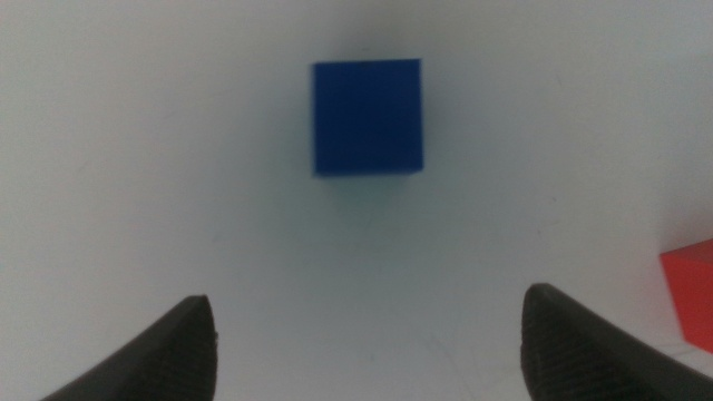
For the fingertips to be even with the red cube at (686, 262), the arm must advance 132mm.
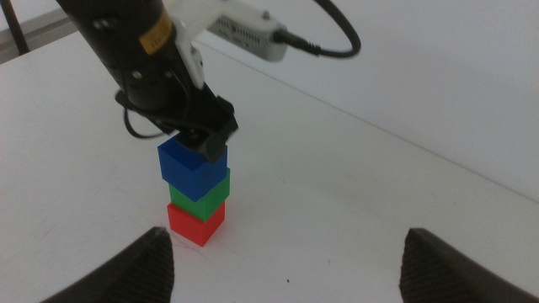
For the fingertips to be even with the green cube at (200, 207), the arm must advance 287mm.
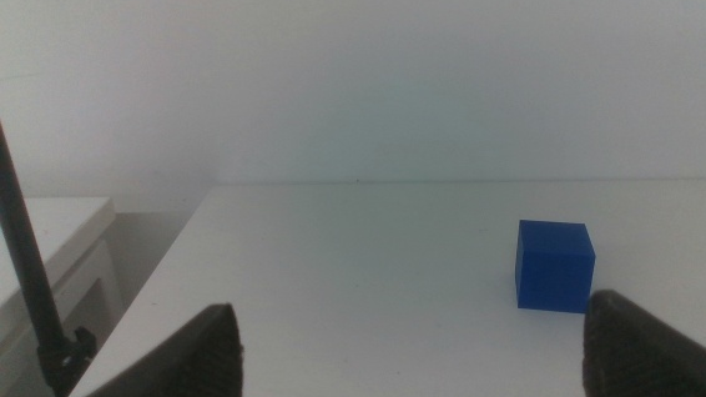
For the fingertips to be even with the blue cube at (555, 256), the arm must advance 263mm.
